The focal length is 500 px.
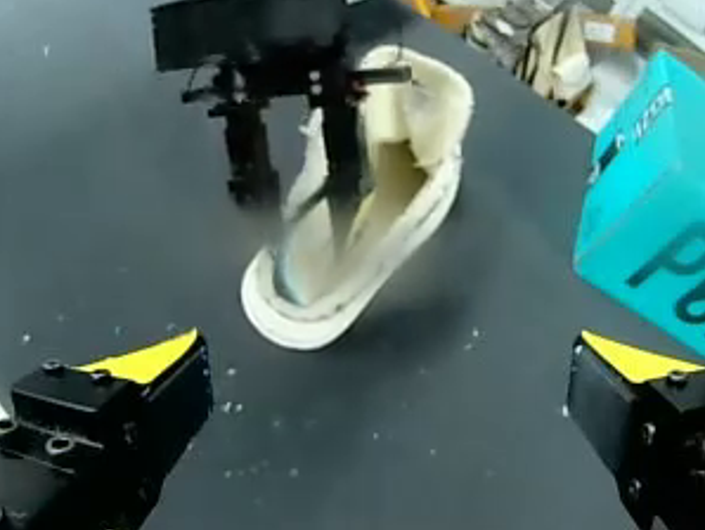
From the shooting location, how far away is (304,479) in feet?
0.951

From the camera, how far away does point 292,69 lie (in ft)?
0.782

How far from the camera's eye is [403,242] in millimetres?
345

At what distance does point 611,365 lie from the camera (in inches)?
3.84

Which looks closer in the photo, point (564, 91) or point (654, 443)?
point (654, 443)

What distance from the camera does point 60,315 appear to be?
293mm

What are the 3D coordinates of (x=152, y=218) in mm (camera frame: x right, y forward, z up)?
(-150, 354, 30)

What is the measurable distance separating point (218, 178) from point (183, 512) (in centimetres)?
25.5

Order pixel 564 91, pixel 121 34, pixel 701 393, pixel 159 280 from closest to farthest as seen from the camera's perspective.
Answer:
1. pixel 701 393
2. pixel 159 280
3. pixel 121 34
4. pixel 564 91

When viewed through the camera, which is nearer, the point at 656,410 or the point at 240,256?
the point at 656,410

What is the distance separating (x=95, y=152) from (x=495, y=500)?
401mm

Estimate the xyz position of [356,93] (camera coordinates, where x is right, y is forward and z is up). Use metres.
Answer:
(0.001, 0.251, 0.090)

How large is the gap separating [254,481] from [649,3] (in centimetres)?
226.8

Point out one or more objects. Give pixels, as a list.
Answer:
- shoe (382, 197)

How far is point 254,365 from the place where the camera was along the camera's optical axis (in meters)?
0.321

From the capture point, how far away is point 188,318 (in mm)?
324

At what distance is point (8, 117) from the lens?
1.156 feet

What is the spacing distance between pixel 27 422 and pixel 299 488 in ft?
0.782
